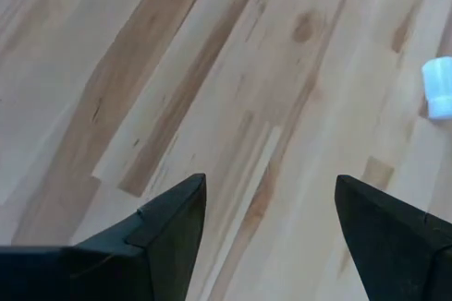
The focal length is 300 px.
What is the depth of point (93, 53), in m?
0.264
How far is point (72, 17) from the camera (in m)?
0.266
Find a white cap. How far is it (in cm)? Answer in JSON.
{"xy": [444, 91], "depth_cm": 31.3}
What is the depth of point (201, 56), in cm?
28.6
